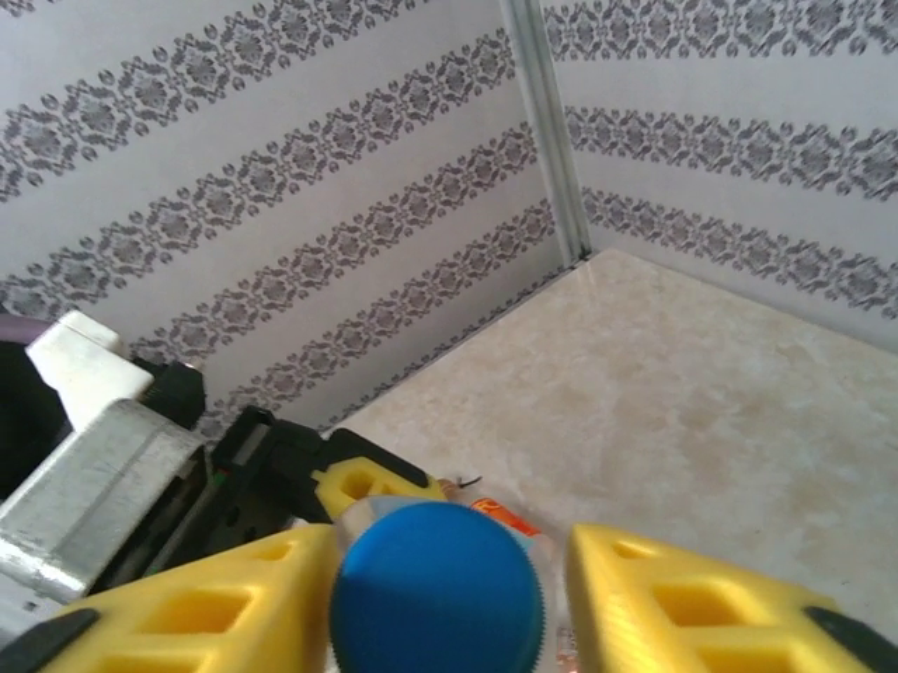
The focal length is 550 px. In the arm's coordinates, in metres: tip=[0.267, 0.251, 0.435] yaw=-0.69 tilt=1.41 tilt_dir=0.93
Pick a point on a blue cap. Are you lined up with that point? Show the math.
Blue cap: at (438, 589)
Going straight down, the gripper lands at: (453, 550)
Gap right in the image ≈ 0.001 m
Gap up in the image ≈ -0.014 m
Image right, in the arm's axes = (cos(yaw), sin(yaw)) = (cos(-0.69), sin(-0.69)) = (0.771, -0.637)
Image up, in the arm's axes = (-sin(yaw), cos(yaw)) = (0.637, 0.771)
Move = gap right × image right + gap up × image up = 0.001 × (0.771, -0.637) + (-0.014) × (0.637, 0.771) = (-0.008, -0.011) m
New position = tip + move = (0.267, 0.251) + (-0.008, -0.011) = (0.259, 0.240) m
Distance to move = √((-0.008)² + (-0.011)²) = 0.014 m
Lined up (within 0.02 m)? 0.014 < 0.02, so yes
